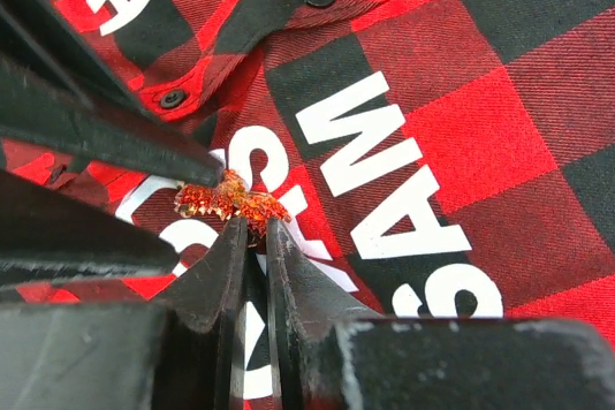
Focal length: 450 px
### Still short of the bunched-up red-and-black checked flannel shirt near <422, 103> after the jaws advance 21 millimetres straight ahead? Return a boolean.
true

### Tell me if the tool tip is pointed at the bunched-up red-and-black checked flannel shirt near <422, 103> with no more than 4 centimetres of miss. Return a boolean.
false

